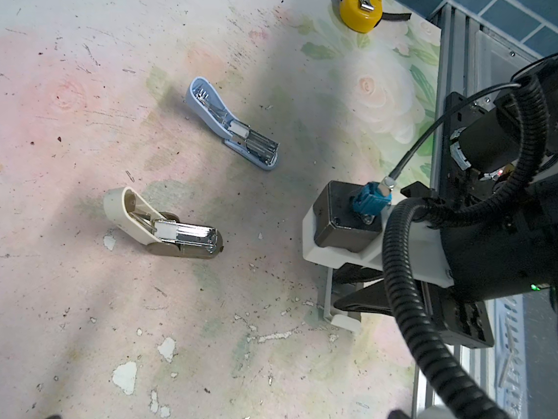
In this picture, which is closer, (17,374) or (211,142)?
(17,374)

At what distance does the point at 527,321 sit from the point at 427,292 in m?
0.280

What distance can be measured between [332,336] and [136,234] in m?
0.195

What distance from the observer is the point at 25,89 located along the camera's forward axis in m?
0.273

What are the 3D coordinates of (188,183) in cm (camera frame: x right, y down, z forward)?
(-8.8, -2.1, 30.6)

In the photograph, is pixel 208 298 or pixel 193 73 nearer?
pixel 208 298

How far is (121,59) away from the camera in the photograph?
0.330 meters

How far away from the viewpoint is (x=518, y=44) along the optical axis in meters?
0.693

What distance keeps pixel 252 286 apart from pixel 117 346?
0.397ft

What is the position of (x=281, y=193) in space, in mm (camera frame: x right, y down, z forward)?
(-1, -13, 348)

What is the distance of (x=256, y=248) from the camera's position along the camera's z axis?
0.310 m

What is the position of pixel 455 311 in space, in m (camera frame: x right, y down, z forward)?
(0.107, 0.061, 0.225)

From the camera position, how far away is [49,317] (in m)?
0.214

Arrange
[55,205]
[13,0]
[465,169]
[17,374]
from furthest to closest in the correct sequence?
[465,169] > [13,0] > [55,205] > [17,374]

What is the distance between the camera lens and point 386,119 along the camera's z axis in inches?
18.33

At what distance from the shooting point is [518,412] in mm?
361

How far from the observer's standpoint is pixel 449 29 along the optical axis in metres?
0.623

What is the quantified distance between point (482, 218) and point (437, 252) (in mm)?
30

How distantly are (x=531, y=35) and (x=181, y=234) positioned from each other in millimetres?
714

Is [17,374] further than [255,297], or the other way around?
[255,297]

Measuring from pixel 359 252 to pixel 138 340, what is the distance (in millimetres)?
172

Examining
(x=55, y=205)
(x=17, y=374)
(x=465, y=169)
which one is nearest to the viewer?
(x=17, y=374)

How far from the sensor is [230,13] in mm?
424
